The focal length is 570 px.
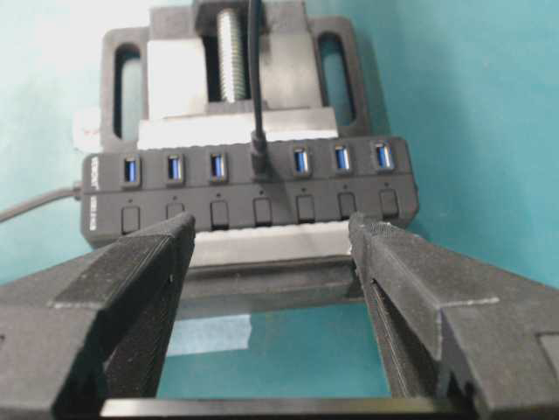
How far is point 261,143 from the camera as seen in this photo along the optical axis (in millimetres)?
254

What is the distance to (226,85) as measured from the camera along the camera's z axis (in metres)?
0.308

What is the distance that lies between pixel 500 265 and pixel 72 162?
0.843 feet

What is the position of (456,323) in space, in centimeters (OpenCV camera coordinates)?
(2.6, 1.5, 8.1)

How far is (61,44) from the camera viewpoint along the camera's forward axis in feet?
1.206

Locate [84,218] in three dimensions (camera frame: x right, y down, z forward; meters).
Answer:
(-0.089, 0.001, 0.264)

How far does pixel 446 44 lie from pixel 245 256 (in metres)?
0.220

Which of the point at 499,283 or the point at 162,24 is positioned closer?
the point at 499,283

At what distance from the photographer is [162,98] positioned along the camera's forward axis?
0.321 meters

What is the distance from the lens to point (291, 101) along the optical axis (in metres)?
0.325

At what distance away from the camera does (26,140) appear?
342mm

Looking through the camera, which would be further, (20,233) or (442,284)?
(20,233)

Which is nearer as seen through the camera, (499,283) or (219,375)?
(499,283)

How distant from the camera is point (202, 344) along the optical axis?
30.3 cm

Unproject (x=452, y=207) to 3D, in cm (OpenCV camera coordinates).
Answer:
(10.4, -0.5, 33.6)

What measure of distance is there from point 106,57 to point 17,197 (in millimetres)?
102

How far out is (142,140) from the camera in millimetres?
282

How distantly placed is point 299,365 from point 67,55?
24.2 centimetres

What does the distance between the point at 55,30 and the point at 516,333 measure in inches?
14.54

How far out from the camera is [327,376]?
0.981 ft

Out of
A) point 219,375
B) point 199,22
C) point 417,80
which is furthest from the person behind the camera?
point 417,80

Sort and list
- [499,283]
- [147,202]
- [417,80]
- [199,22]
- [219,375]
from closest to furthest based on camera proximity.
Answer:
[499,283] → [147,202] → [219,375] → [199,22] → [417,80]
